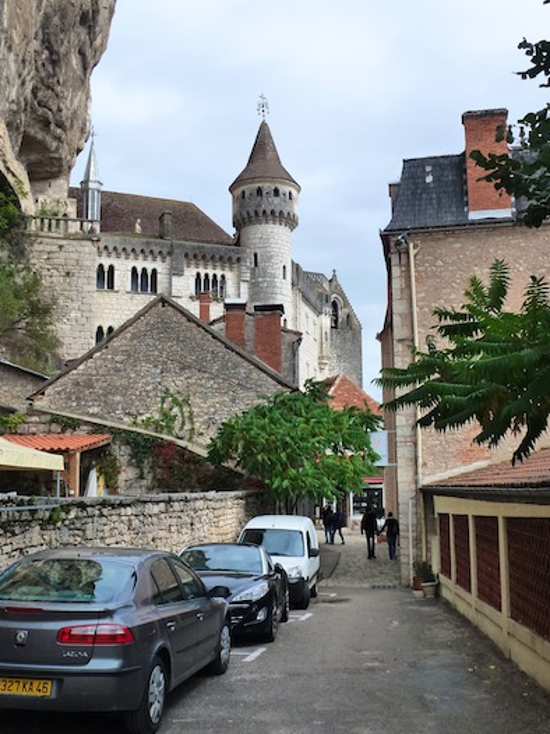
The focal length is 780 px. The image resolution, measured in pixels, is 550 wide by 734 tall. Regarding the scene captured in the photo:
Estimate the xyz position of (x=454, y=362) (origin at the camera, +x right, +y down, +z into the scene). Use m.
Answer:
(1.20, -0.03, 5.21)

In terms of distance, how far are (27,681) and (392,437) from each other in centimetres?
1998

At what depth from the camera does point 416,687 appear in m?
7.49

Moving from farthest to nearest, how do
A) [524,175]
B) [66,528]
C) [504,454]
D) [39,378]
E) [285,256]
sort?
1. [285,256]
2. [39,378]
3. [504,454]
4. [66,528]
5. [524,175]

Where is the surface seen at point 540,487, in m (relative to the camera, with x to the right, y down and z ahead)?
(2.38, 1.08, 7.01)

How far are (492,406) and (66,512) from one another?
21.6ft

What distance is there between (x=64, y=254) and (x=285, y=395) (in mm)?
33357

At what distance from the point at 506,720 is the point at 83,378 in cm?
1627

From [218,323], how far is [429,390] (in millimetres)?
46389

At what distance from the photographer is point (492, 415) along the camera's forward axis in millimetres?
5510

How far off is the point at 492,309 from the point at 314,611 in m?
9.20

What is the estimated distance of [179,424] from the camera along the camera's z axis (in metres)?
20.8

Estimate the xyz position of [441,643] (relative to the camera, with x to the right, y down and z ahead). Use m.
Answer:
(2.18, 3.63, 10.22)

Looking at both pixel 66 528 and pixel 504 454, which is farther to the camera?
pixel 504 454

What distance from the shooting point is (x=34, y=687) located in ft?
17.0

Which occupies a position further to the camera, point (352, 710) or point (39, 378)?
point (39, 378)

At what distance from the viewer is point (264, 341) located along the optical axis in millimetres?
25728

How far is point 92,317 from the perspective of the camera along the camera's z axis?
166 feet

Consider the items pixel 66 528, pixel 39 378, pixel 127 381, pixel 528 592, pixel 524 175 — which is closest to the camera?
pixel 524 175

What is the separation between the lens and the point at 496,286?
622cm

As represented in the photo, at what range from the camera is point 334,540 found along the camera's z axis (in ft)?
102

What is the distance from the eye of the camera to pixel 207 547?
1120cm

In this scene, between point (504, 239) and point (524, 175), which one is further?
point (504, 239)
